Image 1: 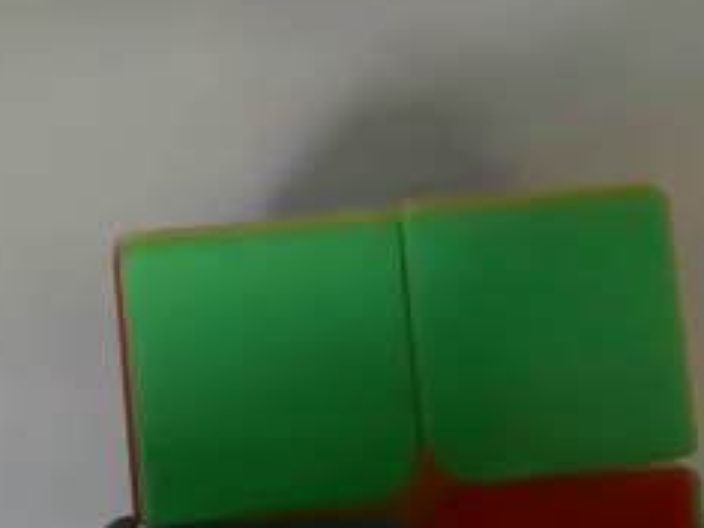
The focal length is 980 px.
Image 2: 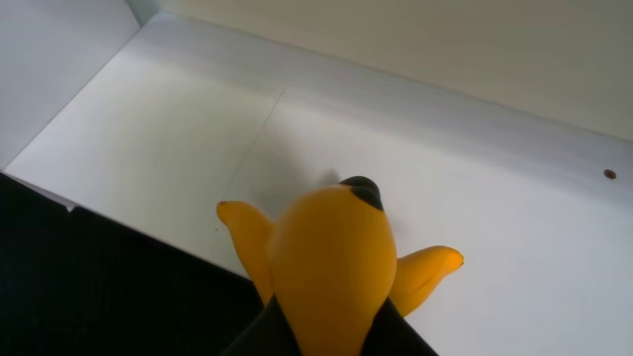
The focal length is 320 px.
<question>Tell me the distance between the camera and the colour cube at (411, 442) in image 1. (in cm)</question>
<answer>9.7 cm</answer>
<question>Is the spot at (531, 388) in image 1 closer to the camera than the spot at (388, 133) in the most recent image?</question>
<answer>yep</answer>
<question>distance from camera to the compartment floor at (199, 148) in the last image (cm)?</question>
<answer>24.2 cm</answer>
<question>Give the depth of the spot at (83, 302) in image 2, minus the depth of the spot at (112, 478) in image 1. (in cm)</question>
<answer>13.3 cm</answer>
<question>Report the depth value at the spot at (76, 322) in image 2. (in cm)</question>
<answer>26.9 cm</answer>
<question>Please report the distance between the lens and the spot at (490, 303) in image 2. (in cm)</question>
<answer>18.5 cm</answer>
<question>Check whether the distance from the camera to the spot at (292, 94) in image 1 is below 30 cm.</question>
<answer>yep</answer>
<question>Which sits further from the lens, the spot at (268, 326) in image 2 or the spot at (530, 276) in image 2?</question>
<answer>the spot at (530, 276) in image 2</answer>
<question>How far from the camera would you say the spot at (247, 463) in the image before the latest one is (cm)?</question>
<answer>9.8 cm</answer>
